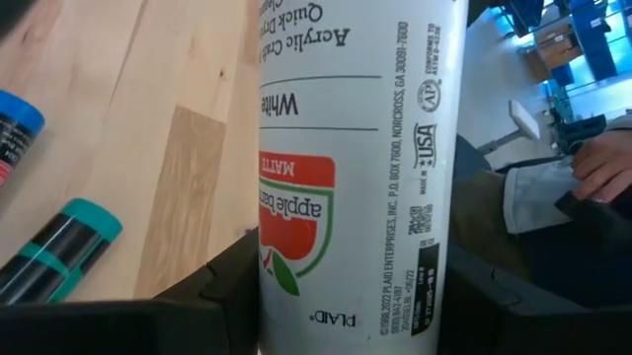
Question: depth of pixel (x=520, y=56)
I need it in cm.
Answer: The range from the camera to pixel (x=520, y=56) is 474 cm.

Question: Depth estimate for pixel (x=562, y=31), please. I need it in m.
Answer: From the viewpoint of this photo, pixel (x=562, y=31) is 4.21 m away.

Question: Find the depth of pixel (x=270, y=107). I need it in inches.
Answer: The camera sees pixel (x=270, y=107) at a depth of 3 in.

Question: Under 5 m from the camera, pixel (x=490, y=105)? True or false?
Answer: true

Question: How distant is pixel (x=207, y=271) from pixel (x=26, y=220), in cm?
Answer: In the real scene, pixel (x=26, y=220) and pixel (x=207, y=271) are separated by 19 cm, point to point.

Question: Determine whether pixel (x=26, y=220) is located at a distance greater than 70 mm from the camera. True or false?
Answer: true

